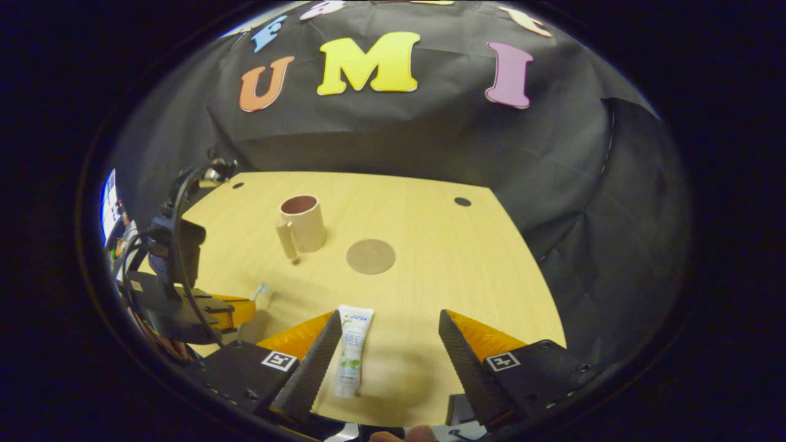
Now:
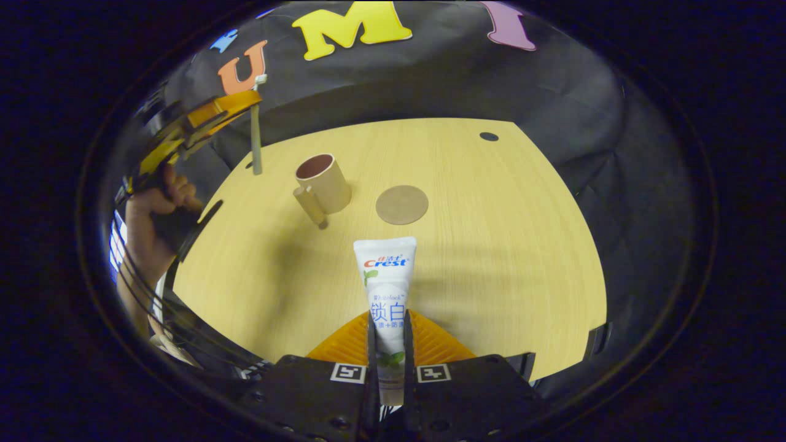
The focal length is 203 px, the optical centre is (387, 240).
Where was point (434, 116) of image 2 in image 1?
[418, 177]
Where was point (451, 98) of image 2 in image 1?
[438, 160]
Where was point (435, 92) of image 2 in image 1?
[424, 152]
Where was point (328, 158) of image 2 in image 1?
[312, 200]
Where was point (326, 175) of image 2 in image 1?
[307, 216]
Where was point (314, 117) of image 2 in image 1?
[308, 156]
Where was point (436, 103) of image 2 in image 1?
[422, 164]
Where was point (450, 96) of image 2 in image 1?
[437, 158]
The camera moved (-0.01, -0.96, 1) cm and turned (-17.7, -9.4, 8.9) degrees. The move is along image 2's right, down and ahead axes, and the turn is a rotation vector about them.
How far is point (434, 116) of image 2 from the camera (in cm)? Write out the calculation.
Same point in image 1: (418, 177)
Lens distortion: too large to triangulate
Depth by eye: about 55.2 cm
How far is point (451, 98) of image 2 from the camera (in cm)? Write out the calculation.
Same point in image 1: (438, 160)
Lens distortion: too large to triangulate
Depth by eye: about 46.8 cm
